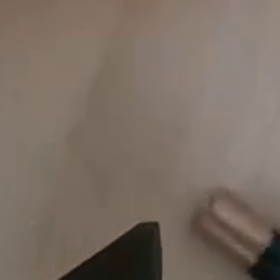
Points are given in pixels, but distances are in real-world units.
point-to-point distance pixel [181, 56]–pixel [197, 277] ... 2.2 in
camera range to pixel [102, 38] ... 5.4 in
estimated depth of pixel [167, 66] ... 5.4 in
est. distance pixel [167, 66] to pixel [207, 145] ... 0.9 in
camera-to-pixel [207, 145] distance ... 5.3 in
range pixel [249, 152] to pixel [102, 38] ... 1.9 in
